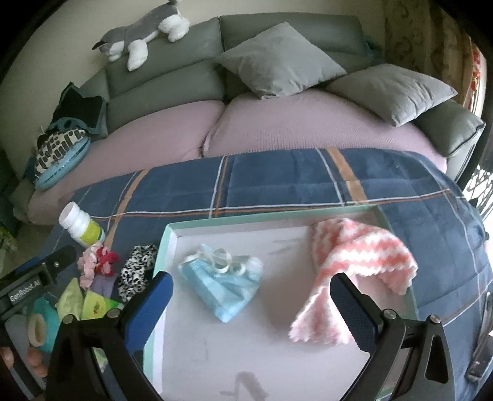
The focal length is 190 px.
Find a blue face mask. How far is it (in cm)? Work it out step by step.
Position in the image: (225, 280)
Opposite edges: (199, 296), (247, 255)
Size in the image = √((247 − 199)² + (296 − 255)²) = 63 px
Physical size ≈ 6.9 cm
Distance = focal length × physical size ÷ size in the image = 190 × 6.9 ÷ 63 = 20.8 cm
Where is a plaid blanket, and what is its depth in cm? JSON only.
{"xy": [276, 173], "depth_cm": 32.0}
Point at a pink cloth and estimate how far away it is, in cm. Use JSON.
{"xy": [344, 245], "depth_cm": 16.3}
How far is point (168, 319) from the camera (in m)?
0.192
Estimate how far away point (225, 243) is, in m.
0.245
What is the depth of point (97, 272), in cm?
22.8
